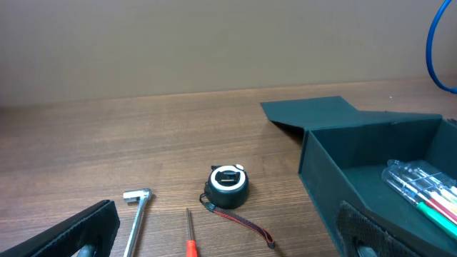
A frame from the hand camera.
In this camera frame, the fingers aim at the red handle located at (x=191, y=245) once they move down.
Along the tool axis, the red handle located at (x=191, y=245) sits beyond the tool tip by 0.096 m.
Laterally, the red handle located at (x=191, y=245) lies away from the gripper tips by 0.040 m left.
